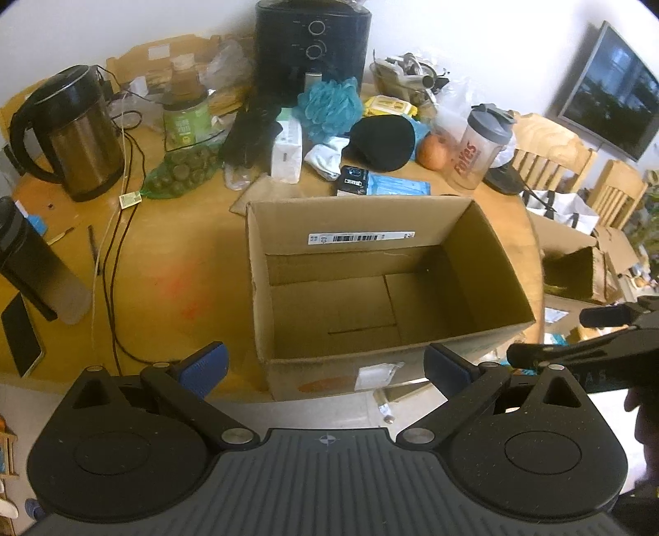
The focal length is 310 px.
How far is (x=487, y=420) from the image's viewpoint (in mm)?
61

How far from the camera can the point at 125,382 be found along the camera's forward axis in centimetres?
8.0

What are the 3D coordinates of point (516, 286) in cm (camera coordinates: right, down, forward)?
(19.6, 1.2, 27.2)

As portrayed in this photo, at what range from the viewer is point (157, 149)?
56.1 centimetres

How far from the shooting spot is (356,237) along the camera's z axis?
0.345m

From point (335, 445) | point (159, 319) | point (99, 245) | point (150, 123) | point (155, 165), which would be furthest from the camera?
point (150, 123)

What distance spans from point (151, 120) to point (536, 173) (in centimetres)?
110.6

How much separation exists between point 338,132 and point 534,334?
1.600ft

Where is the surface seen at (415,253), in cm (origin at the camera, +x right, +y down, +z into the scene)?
(12.1, -2.9, 40.2)

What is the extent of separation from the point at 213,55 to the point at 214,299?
777 mm

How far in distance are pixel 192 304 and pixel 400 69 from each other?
0.653 m

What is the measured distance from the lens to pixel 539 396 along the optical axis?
6.6 centimetres

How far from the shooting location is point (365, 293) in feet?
1.408

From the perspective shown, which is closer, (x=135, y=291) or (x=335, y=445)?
(x=335, y=445)

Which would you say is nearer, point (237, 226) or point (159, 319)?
point (159, 319)

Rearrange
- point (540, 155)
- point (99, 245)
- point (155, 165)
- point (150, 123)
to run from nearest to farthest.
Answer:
point (99, 245) < point (155, 165) < point (150, 123) < point (540, 155)

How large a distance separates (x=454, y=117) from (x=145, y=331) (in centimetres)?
73.9

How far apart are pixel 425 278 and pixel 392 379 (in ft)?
0.623

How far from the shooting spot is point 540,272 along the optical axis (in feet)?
1.667

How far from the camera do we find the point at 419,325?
1.349ft

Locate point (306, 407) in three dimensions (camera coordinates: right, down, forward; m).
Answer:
(-0.071, 0.471, 1.015)

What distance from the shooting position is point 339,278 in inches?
16.91

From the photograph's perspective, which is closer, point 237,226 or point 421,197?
point 421,197
